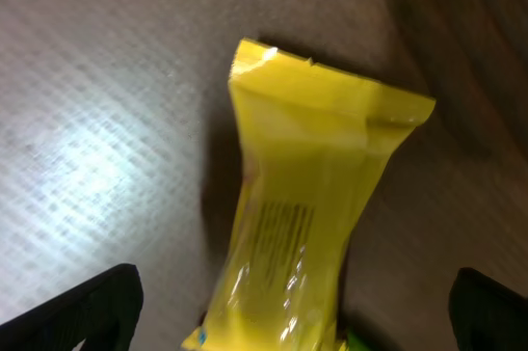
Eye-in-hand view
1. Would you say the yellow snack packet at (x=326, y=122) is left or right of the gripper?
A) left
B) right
B
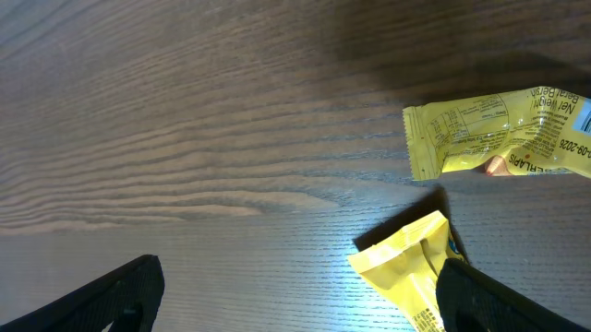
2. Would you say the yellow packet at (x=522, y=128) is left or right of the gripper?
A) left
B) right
B
